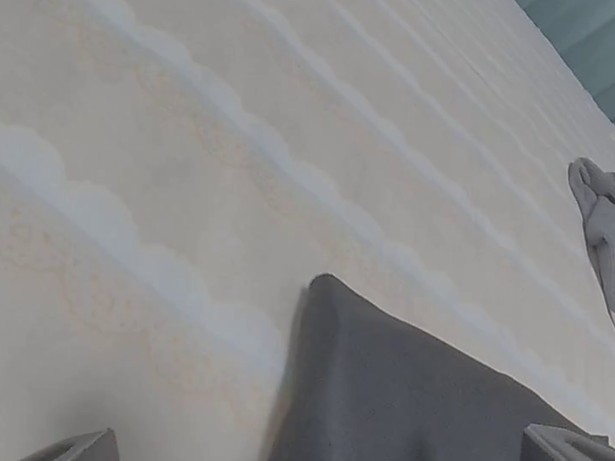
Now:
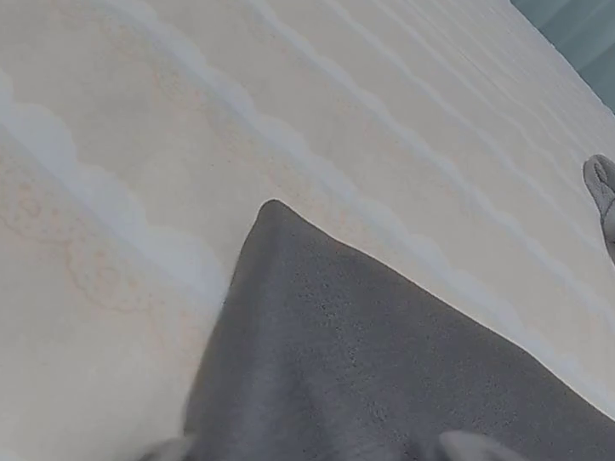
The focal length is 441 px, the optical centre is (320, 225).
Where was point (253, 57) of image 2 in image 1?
[283, 94]
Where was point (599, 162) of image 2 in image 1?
[583, 164]
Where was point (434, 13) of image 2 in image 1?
[436, 11]
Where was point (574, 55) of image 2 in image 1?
[559, 36]
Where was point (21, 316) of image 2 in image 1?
[116, 414]
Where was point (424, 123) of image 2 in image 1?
[435, 148]
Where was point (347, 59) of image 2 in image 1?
[365, 83]
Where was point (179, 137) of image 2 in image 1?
[228, 200]
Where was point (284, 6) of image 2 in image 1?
[305, 26]
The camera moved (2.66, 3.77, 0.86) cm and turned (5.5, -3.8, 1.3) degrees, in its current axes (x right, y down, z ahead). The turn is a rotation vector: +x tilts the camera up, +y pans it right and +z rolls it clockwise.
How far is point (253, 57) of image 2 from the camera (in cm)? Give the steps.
Match in image 1: (283, 94)
Lens distortion: too large to triangulate
Estimated depth ≈ 19.9 cm
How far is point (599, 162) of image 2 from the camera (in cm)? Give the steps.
Match in image 1: (583, 164)
Lens distortion: too large to triangulate
Estimated depth ≈ 45.5 cm
